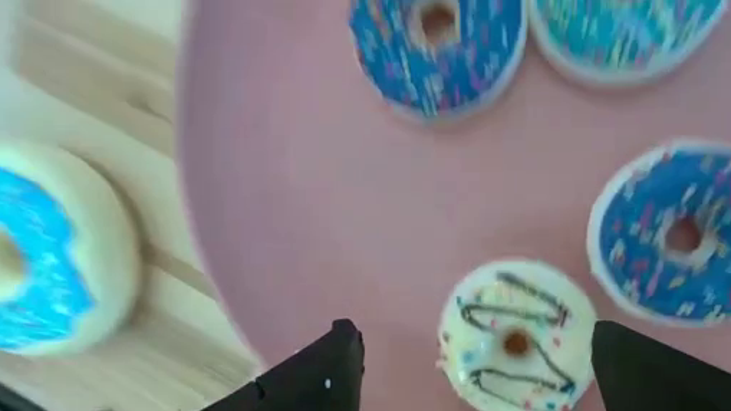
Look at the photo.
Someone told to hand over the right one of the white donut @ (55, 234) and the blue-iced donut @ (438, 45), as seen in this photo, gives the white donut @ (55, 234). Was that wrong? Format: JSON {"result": "yes"}
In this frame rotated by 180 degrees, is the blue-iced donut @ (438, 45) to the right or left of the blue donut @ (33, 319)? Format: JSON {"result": "left"}
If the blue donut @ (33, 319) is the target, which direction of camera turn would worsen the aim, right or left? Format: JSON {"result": "right"}
